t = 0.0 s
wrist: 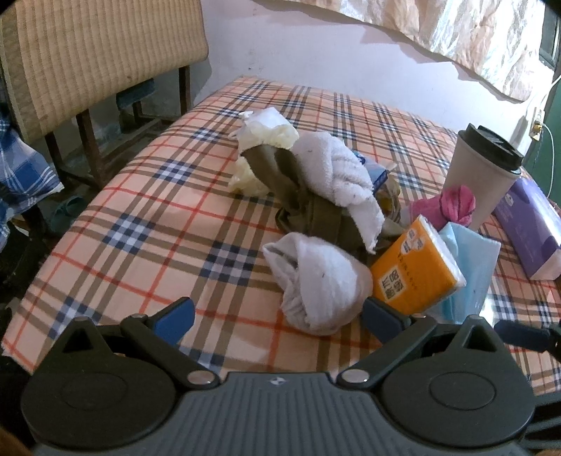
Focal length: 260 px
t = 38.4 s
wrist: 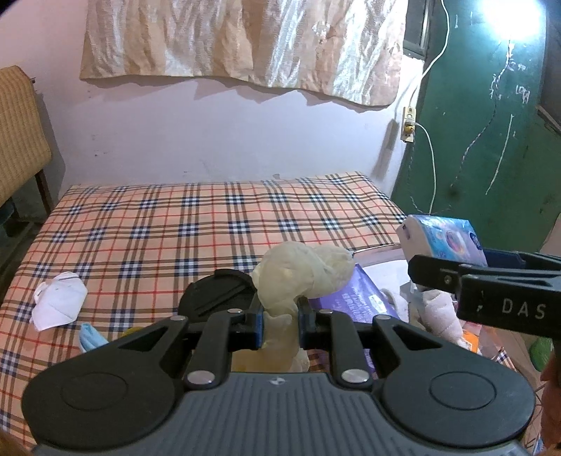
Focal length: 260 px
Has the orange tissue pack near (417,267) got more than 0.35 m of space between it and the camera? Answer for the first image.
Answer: no
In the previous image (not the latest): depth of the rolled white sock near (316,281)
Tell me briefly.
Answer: 0.155 m or so.
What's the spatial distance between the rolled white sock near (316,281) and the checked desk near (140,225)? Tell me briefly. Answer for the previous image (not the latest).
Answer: About 0.167 m, straight-line.
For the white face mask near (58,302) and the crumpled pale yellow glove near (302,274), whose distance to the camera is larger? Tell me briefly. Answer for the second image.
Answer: Probably the white face mask.
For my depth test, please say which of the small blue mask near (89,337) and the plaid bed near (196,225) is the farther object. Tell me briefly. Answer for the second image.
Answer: The plaid bed lies farther out.
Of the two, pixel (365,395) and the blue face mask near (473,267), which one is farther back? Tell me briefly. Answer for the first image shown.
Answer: the blue face mask near (473,267)
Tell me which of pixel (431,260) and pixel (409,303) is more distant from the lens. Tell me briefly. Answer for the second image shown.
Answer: Pixel (409,303), it's more distant.
